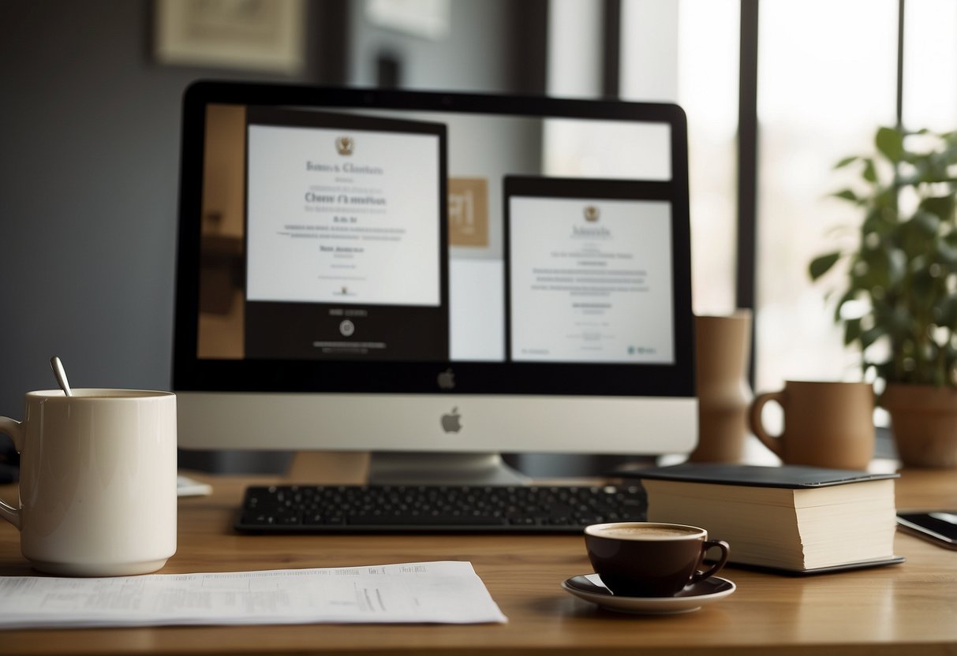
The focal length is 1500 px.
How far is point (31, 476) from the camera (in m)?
1.153
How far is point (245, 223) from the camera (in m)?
1.514
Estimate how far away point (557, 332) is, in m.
1.550
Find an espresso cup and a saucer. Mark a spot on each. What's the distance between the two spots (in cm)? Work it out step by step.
Espresso cup: at (650, 557), depth ≈ 107.8 cm
Saucer: at (650, 605), depth ≈ 107.6 cm
Offset across the image ≈ 3.3 cm
Depth offset = 107.8 − 107.6 = 0.2 cm
Distance = √(offset across the image² + depth offset²) = √(3.3² + 0.2²) = 3.3 cm
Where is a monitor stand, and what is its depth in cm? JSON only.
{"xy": [441, 468], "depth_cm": 158.0}
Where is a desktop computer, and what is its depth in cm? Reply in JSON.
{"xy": [434, 277], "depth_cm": 154.0}
